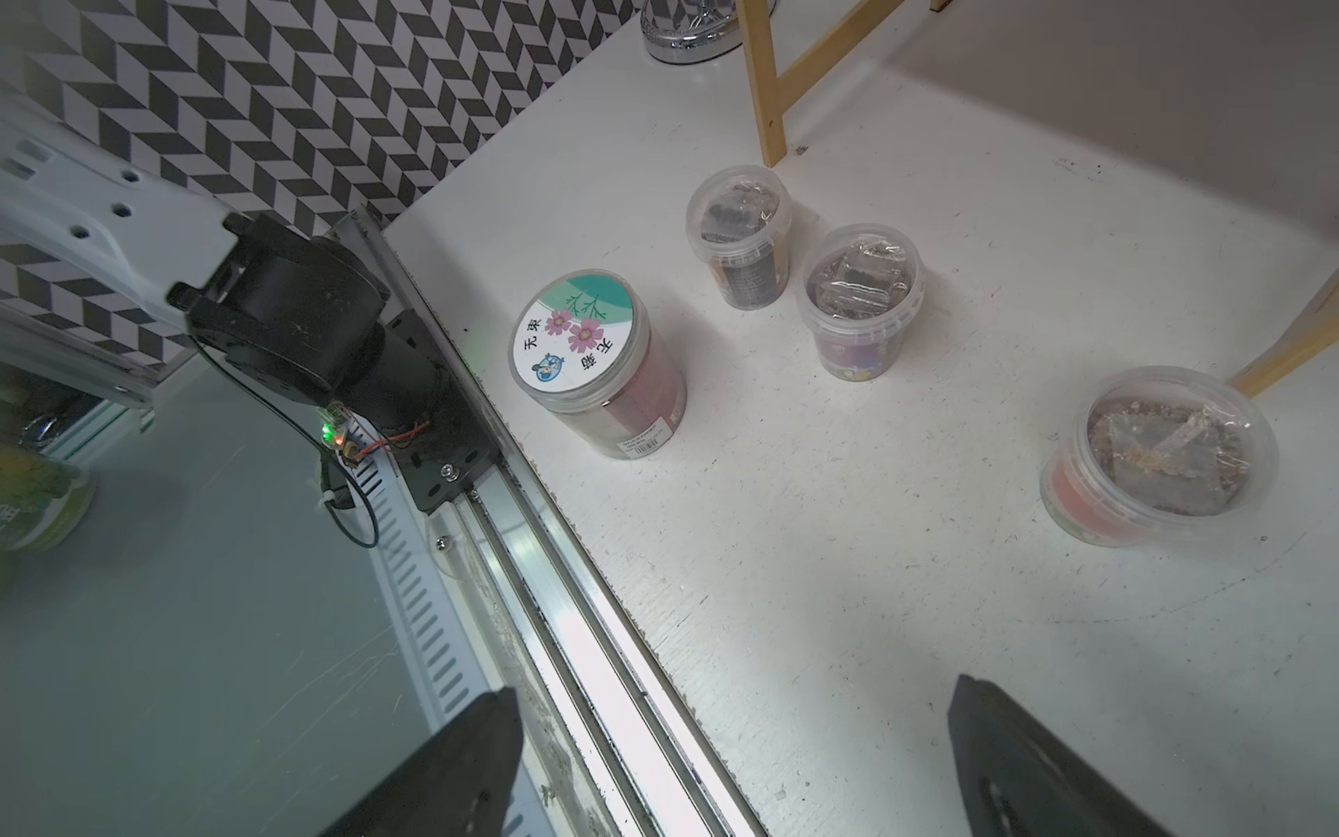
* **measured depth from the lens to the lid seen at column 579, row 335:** 253 millimetres
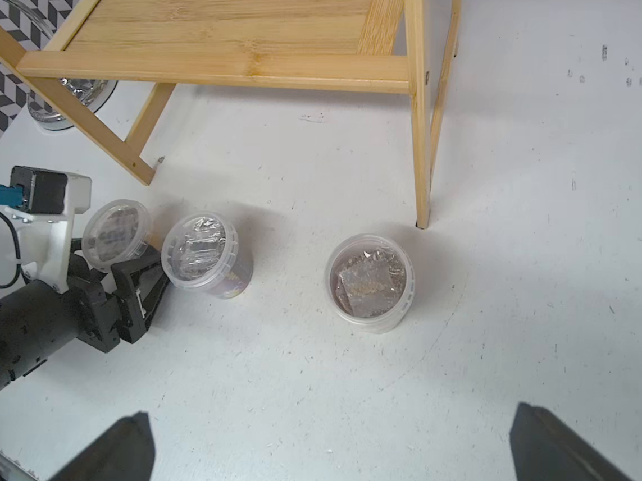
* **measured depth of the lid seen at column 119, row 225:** 360 millimetres
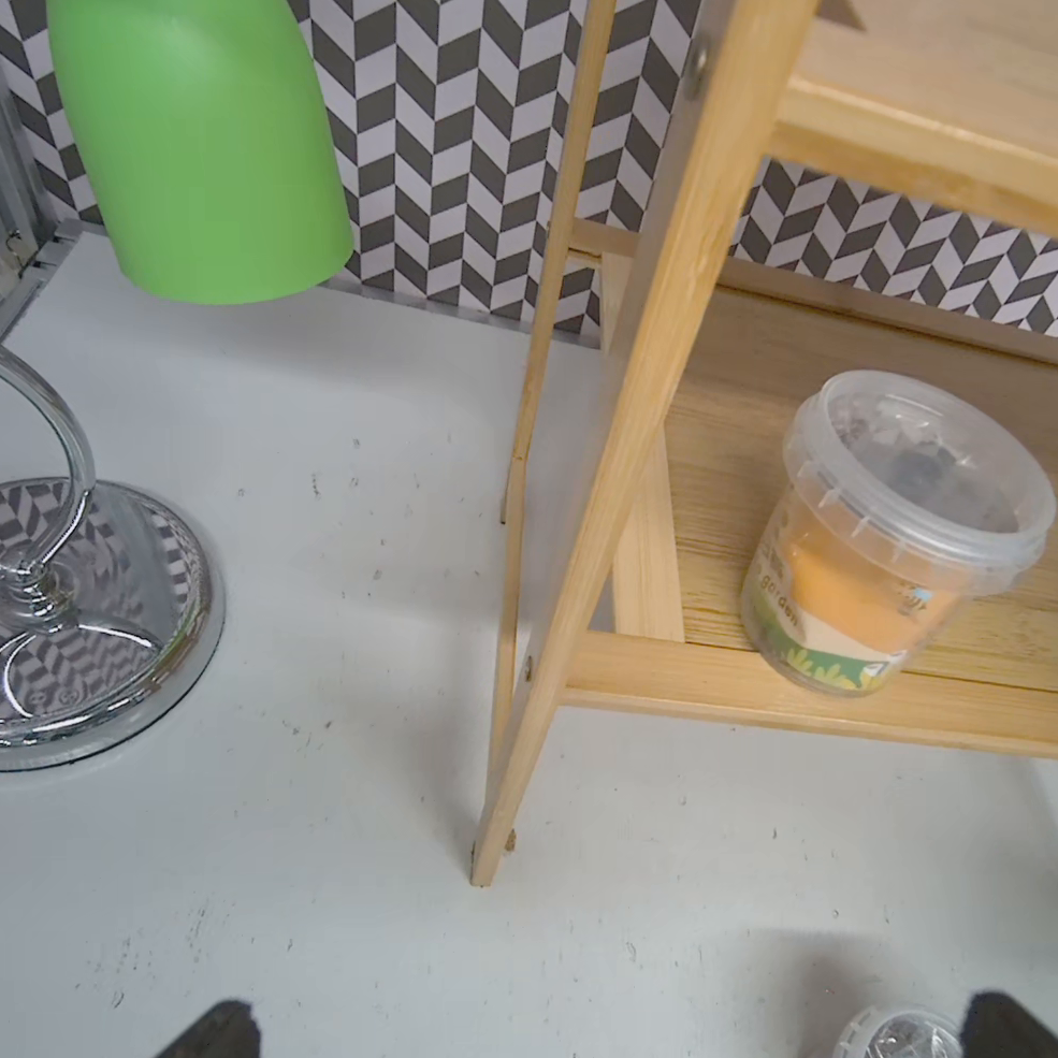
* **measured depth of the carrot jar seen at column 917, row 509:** 167 millimetres
